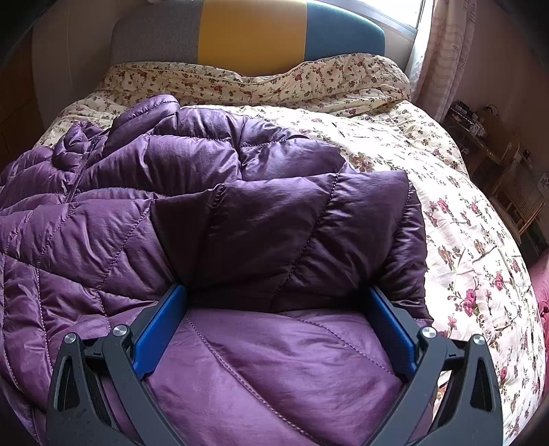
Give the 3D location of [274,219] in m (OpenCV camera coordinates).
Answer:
(0.000, -0.005, 0.093)

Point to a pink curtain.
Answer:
[450, 51]

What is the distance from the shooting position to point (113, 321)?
75 millimetres

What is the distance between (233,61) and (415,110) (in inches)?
25.99

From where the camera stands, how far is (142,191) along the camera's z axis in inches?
4.83

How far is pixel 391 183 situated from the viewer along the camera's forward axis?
9.9 centimetres

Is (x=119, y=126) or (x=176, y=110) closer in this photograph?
(x=119, y=126)

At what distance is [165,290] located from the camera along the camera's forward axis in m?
0.097

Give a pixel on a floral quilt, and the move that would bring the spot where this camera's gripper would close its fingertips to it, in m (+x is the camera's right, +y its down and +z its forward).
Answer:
(446, 223), offset (0.175, -0.043, 0.035)

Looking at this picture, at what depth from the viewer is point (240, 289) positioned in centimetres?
9.7

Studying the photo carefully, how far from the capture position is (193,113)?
15.6cm

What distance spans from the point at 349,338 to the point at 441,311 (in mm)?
92

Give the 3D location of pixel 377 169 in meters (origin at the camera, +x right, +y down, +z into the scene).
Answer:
(0.104, -0.061, 0.191)

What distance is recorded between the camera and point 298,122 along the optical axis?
38.4 cm

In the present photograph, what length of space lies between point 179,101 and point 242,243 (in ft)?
2.430

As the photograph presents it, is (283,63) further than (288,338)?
Yes

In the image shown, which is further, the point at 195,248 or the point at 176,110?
the point at 176,110

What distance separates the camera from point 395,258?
0.094 metres

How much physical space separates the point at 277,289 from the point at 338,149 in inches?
4.80
